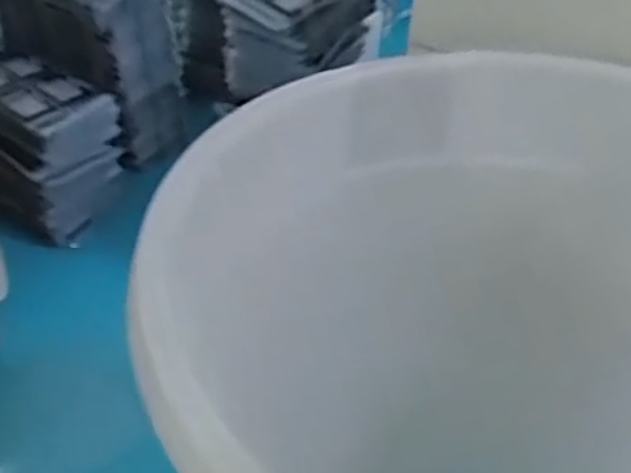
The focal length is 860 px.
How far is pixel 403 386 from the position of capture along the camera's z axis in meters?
0.867

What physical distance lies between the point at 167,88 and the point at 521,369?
947 millimetres

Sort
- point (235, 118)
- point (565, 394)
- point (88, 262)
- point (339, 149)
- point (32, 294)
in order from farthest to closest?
1. point (88, 262)
2. point (32, 294)
3. point (565, 394)
4. point (339, 149)
5. point (235, 118)

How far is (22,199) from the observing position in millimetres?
1376

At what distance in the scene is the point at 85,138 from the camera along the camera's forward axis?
1.316m

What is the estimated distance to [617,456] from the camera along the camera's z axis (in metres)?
0.936

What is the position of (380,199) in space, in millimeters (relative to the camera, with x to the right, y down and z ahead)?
(57, -32, 765)

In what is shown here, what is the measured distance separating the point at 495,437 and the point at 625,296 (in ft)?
0.647

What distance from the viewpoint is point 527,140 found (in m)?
0.768

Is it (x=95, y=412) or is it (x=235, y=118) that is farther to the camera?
(x=95, y=412)

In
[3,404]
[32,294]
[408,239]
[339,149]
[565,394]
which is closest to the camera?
[339,149]

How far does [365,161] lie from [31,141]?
0.723 metres

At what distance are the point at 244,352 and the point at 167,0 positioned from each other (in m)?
1.014

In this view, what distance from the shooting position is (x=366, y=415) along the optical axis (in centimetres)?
87.5

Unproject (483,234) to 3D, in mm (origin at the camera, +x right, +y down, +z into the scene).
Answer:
(155, -1, 816)

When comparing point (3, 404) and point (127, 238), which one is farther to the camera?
point (127, 238)

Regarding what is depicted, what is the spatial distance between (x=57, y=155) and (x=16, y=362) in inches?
12.72

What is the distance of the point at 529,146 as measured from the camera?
0.773 meters

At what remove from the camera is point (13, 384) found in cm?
116.8

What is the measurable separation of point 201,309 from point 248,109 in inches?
6.38

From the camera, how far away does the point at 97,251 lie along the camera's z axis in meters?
1.431

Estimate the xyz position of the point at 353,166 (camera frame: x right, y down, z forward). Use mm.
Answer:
(31, -59, 731)
